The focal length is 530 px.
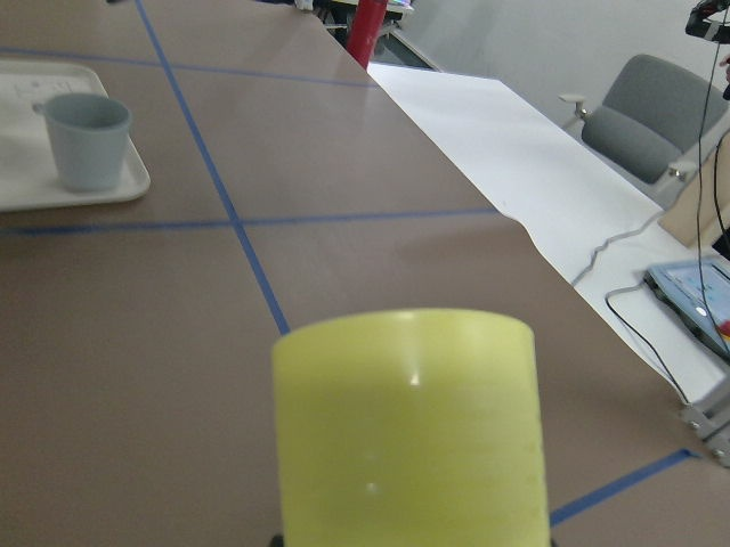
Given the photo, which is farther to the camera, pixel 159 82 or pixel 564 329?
pixel 159 82

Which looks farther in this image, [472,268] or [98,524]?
[472,268]

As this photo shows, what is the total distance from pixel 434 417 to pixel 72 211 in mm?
520

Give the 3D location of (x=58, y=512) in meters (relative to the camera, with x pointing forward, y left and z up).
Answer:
(0.323, 0.189, -0.148)

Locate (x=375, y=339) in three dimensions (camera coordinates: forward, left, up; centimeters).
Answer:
(11.9, -0.2, -1.5)

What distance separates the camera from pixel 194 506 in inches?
13.75

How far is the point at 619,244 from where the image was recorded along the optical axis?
105.7 centimetres

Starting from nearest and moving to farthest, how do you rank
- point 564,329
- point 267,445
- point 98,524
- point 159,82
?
point 98,524
point 267,445
point 564,329
point 159,82

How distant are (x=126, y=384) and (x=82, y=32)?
26.73 inches

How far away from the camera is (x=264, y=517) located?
357 mm

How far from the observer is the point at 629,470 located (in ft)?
1.591

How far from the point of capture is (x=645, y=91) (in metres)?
2.171

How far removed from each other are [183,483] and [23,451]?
104 millimetres

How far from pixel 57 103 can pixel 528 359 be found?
545 millimetres

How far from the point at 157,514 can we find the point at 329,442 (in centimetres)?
28.0

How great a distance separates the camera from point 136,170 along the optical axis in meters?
0.592

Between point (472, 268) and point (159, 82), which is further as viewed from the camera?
point (159, 82)

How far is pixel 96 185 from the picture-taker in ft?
1.760

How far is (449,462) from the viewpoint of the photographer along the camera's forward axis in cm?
11.3

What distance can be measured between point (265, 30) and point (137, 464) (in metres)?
0.945

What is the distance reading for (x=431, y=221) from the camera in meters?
0.706

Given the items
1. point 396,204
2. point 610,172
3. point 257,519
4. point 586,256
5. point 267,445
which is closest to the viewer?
point 257,519

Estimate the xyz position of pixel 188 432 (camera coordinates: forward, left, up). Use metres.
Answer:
(0.387, 0.130, -0.118)
